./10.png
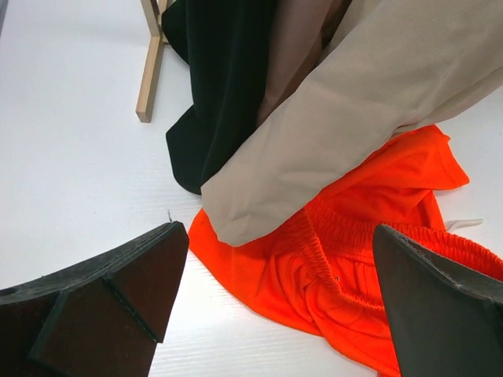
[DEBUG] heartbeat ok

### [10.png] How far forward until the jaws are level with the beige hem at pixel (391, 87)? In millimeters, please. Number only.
65

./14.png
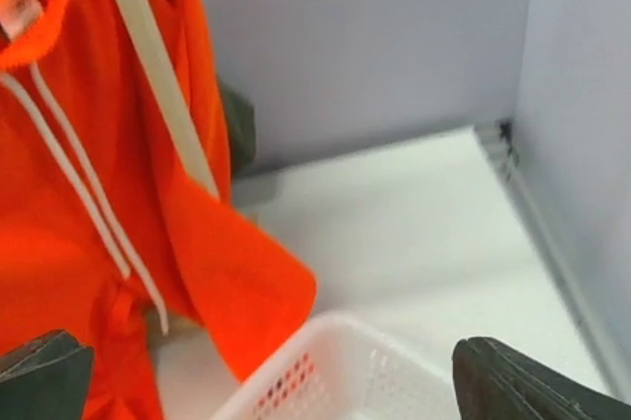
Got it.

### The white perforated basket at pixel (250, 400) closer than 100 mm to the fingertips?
no

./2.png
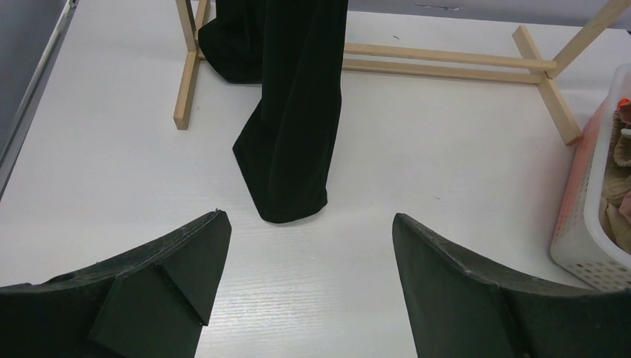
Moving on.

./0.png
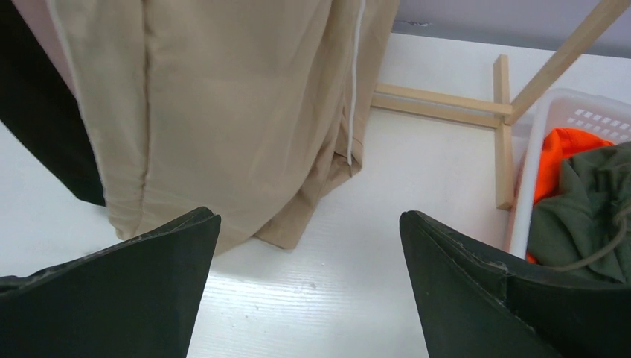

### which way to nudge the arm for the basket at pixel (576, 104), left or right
right

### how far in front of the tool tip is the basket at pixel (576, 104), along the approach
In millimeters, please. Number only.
233

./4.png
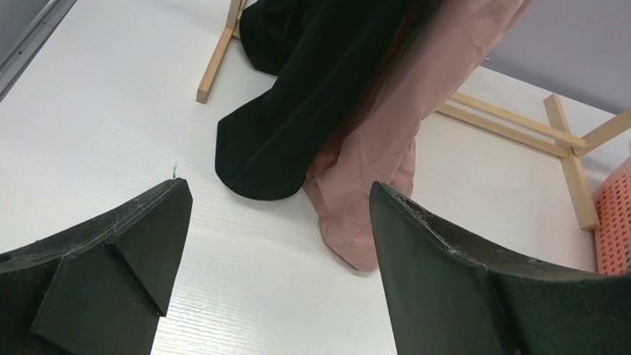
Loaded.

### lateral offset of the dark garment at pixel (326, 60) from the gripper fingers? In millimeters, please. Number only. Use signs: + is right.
31

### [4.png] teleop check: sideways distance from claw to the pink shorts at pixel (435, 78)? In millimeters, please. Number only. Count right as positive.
102

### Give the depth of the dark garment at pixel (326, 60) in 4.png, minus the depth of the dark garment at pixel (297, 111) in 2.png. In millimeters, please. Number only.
54

